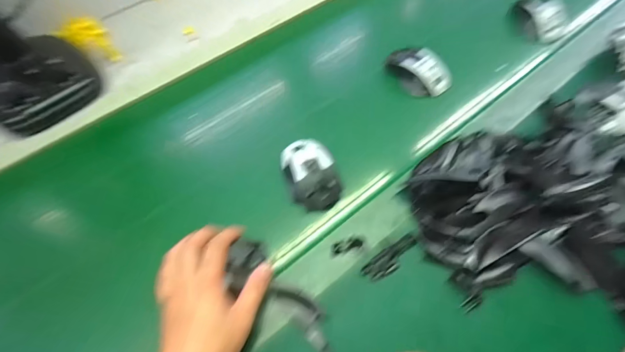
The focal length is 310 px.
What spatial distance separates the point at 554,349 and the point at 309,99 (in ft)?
1.926

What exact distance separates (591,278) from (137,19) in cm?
80.1

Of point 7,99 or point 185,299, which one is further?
point 7,99

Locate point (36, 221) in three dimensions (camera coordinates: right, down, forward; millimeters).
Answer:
(-582, 95, 645)

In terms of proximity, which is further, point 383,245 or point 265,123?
point 265,123

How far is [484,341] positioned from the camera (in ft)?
1.108

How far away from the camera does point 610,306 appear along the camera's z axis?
1.124 ft

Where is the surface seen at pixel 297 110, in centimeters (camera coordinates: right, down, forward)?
(-3.3, -14.8, 68.7)

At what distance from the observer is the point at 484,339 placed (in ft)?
1.110

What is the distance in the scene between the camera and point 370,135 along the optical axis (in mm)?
800

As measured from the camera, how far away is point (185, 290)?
1.066ft

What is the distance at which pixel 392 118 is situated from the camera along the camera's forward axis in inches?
32.23

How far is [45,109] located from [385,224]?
1.816ft

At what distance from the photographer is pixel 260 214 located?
0.632 m

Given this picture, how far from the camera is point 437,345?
0.336m

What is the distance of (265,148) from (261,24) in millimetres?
256

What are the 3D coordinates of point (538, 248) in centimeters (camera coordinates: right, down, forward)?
(27.7, 8.9, 37.4)

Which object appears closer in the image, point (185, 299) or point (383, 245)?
point (185, 299)

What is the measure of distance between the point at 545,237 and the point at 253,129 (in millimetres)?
487

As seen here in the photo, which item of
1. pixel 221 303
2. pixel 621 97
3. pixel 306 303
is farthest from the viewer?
pixel 621 97

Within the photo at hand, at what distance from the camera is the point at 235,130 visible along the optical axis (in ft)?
1.833

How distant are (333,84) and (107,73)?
46.6 centimetres

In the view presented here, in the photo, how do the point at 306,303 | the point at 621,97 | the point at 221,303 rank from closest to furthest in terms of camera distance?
the point at 221,303 → the point at 306,303 → the point at 621,97
